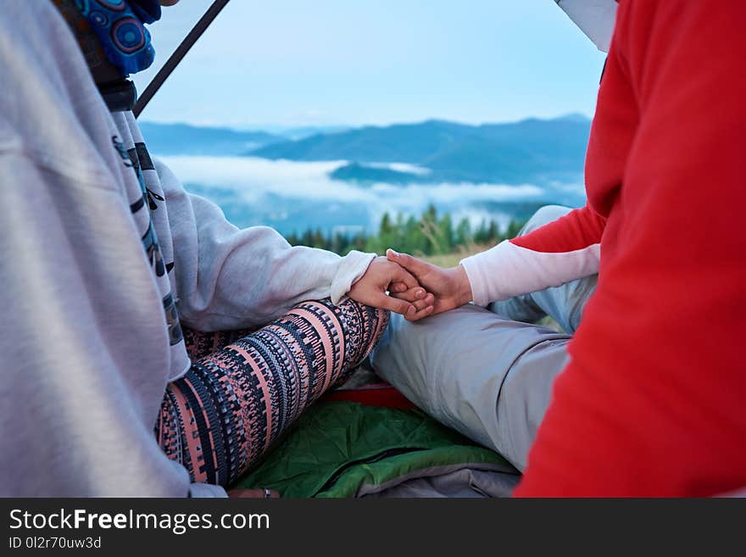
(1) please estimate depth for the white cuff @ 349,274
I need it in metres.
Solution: Roughly 1.466 m.
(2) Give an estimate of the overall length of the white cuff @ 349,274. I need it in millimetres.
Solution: Estimated 95 mm.
